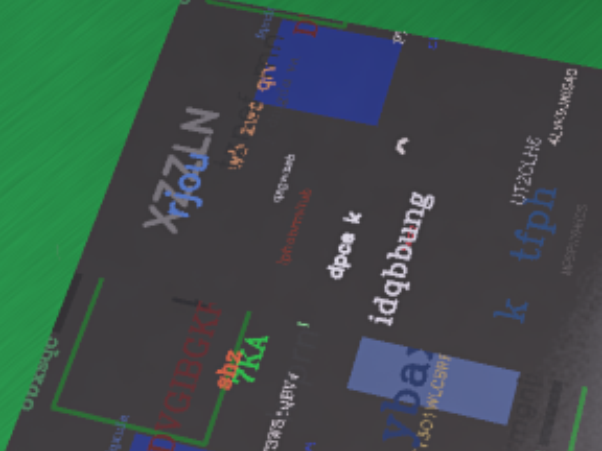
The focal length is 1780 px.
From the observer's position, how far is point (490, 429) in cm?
43.5

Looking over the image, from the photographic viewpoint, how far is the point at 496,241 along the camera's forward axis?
0.46m

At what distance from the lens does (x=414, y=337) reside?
449 mm

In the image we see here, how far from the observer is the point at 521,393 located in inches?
17.28

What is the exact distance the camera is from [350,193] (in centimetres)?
47.0

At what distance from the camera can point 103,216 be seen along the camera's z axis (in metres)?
0.47

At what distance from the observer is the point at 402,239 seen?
0.46m

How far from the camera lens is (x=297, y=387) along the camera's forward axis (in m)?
0.45
